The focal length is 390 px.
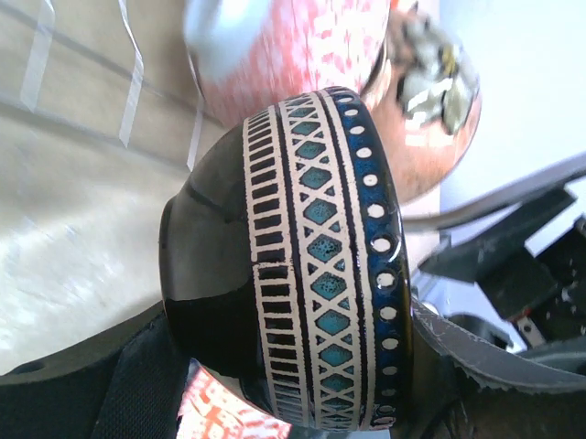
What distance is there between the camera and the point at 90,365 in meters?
0.08

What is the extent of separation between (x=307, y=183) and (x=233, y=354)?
0.05 m

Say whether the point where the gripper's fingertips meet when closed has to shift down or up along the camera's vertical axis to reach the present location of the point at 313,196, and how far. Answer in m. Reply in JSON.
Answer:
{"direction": "up", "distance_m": 0.032}

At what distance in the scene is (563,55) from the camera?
0.56 meters

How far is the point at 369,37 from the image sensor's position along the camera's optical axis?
16.4cm

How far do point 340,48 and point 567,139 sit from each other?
59.6cm

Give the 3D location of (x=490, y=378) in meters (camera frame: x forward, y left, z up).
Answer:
(0.065, -0.034, -0.027)

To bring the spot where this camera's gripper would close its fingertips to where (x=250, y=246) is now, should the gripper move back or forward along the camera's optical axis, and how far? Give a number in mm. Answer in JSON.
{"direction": "back", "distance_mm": 53}

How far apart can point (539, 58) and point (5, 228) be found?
0.69 m

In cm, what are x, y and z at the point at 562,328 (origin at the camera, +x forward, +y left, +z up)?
(26.5, -19.1, -7.7)

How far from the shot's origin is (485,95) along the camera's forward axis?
641 millimetres

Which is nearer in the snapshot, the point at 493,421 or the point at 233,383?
the point at 493,421

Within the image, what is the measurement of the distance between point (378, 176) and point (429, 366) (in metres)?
0.05

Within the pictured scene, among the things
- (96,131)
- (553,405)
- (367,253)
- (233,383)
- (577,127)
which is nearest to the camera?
(553,405)

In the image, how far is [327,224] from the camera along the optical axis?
3.57 inches

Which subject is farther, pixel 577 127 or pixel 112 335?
pixel 577 127

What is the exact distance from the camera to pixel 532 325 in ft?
0.92

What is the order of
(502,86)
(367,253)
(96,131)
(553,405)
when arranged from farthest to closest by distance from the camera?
(502,86), (96,131), (367,253), (553,405)

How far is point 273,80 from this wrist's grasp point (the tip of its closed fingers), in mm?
89

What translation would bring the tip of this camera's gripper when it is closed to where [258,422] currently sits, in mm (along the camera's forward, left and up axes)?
(149, 26, -127)

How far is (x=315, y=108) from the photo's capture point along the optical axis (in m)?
0.11

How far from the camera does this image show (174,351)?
0.395 ft

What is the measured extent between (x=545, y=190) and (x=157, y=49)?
0.829ft

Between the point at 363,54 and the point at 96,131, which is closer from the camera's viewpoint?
the point at 363,54

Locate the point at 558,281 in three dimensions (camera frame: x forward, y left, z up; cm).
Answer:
(27.3, -19.3, -4.5)

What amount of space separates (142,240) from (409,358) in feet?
0.64

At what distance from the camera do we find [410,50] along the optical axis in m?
0.20
